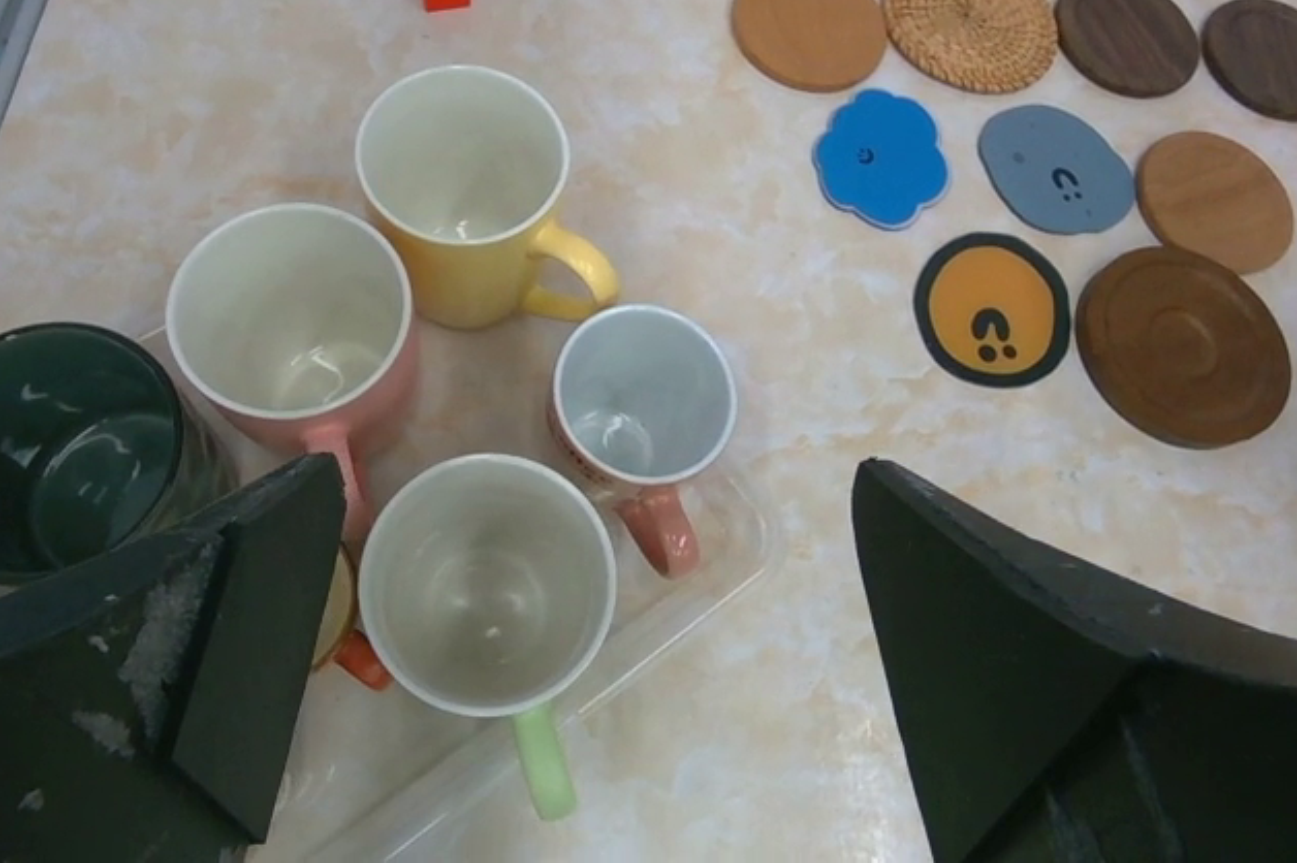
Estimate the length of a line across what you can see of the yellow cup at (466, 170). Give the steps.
True span ≈ 10.5 cm
Edge pixels: (430, 68), (517, 309)
Span in pixels = √((517 - 430)² + (309 - 68)²) = 256 px
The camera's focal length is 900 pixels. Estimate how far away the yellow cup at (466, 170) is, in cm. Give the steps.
Distance from the camera = focal length · true span / span in pixels = 900 · 10.5 / 256 = 36.9 cm
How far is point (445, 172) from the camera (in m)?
0.401
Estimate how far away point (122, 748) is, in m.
0.081
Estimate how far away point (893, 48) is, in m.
0.514
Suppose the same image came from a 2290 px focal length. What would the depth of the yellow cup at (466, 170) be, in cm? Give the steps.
Distance from the camera = focal length · true span / span in pixels = 2290 · 10.5 / 256 = 93.9 cm
